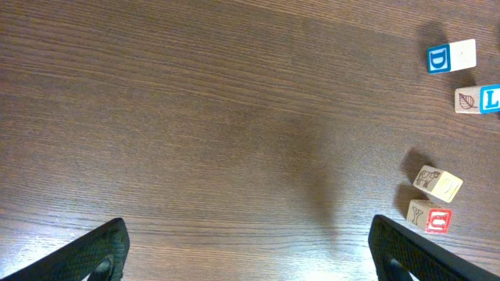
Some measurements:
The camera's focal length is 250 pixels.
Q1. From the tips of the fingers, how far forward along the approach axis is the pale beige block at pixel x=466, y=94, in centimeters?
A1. 22.0 cm

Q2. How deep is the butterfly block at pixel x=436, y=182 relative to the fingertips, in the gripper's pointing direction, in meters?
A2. 0.172 m

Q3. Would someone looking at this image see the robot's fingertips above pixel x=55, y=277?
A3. Yes

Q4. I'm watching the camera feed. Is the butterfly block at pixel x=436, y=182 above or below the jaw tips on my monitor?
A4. Above

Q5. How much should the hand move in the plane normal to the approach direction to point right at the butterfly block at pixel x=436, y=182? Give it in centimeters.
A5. 21.7 cm to the right, then 10.0 cm down

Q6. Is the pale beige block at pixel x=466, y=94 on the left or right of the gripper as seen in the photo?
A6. Right

